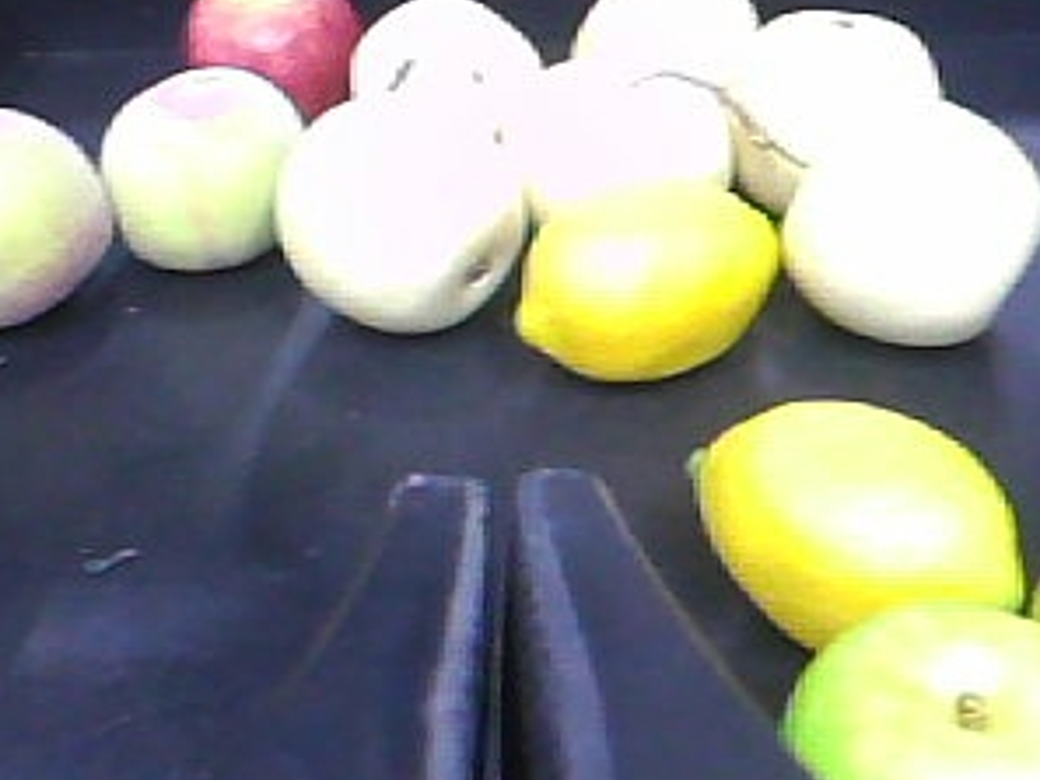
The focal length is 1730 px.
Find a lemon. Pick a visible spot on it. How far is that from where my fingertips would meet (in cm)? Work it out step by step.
Where the fingertips would meet: pixel (487, 605), depth ≈ 12.0 cm
Lemon: pixel (849, 508), depth ≈ 43.5 cm
Forward = object depth - fingertip depth = 43.5 - 12.0 = 31.5 cm
Right of the fingertips ≈ 9.1 cm
Down from the fingertips ≈ 5.4 cm
Total distance = √(forward² + right² + down²) = √(31.5² + 9.1² + 5.4²) = 33.2 cm
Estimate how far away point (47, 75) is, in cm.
83.7
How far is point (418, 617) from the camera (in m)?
0.095
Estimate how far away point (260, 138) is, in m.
0.650
